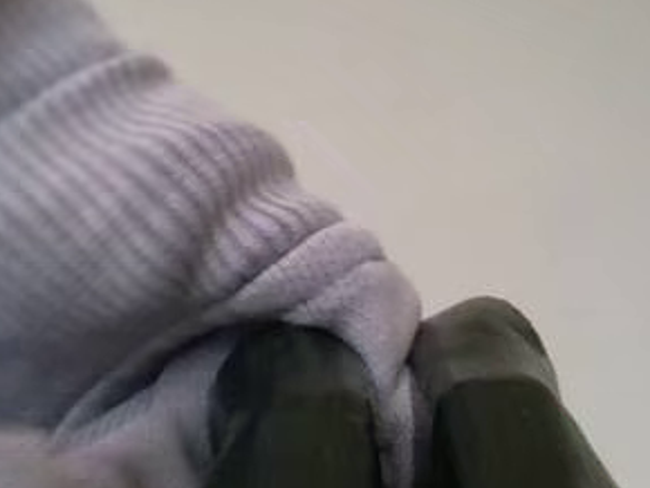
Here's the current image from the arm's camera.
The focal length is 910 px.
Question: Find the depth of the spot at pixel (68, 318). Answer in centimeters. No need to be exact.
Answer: 8 centimeters

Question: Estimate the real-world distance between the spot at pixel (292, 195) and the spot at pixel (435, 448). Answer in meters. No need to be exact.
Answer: 0.03 meters

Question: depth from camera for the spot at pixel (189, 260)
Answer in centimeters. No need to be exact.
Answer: 8 centimeters

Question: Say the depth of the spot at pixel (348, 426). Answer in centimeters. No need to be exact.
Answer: 7 centimeters

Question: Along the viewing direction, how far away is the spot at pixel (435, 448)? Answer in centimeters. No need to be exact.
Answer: 7 centimeters

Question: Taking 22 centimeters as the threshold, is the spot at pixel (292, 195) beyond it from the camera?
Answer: No

